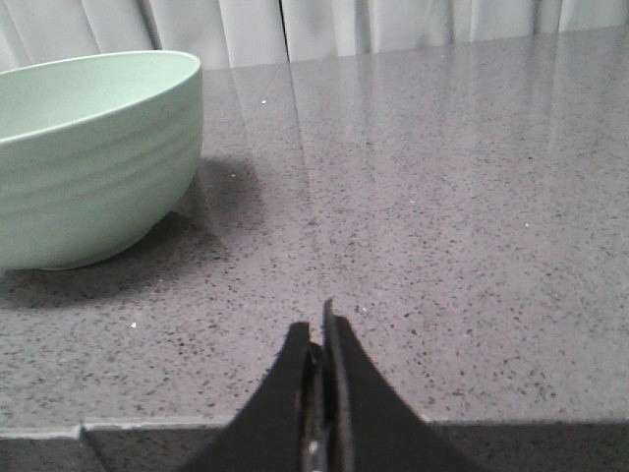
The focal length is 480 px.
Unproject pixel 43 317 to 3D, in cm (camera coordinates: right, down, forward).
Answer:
(-14.1, 4.9, 25.7)

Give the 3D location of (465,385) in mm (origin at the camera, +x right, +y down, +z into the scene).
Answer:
(59, 62, 188)

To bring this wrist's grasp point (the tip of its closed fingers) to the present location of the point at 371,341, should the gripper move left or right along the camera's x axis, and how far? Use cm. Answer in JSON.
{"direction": "right", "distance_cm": 2.4}

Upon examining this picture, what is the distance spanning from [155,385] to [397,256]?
13.8cm

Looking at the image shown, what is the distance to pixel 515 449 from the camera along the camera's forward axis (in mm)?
177

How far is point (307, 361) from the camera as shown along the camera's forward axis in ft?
0.305

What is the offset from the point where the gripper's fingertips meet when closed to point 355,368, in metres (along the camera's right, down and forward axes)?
(0.005, -0.006, -0.028)

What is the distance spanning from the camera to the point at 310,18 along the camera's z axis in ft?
2.306

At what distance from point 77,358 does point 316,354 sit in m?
0.175

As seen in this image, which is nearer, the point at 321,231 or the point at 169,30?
the point at 321,231

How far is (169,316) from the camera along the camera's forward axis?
246 mm

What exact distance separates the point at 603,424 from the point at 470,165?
215 millimetres

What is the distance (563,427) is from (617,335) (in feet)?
0.175

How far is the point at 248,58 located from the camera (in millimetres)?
736

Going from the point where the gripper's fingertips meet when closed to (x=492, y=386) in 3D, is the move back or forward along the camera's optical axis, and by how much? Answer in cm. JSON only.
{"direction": "forward", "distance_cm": 7.0}

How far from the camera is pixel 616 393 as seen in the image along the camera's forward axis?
0.581 feet

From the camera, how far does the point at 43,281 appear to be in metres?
0.286

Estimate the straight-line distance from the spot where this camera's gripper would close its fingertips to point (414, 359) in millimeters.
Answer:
97

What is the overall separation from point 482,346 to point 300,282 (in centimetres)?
9.6

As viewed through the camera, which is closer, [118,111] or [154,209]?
[118,111]

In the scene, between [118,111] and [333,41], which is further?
[333,41]

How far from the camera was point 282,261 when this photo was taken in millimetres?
275

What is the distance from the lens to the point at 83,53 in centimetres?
74.8

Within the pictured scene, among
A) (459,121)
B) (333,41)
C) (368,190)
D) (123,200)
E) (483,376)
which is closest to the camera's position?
(483,376)

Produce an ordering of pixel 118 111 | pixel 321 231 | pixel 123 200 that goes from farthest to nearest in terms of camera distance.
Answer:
pixel 321 231, pixel 123 200, pixel 118 111

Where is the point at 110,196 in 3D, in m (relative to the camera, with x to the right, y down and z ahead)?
(-0.100, -0.014, 0.243)

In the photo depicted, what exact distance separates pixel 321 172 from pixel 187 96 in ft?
0.455
